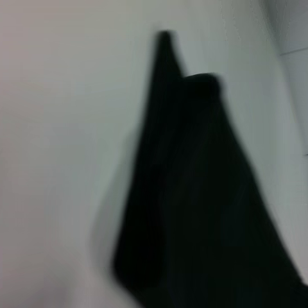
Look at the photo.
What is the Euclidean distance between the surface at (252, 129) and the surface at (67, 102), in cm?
approximately 45.1cm
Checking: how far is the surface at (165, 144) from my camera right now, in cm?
approximately 30.0cm
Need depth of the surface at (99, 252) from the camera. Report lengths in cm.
approximately 20.8cm
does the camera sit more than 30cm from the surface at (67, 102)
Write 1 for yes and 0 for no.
0
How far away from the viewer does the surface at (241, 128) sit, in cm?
approximately 53.9cm
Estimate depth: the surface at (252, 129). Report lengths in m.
approximately 0.609m
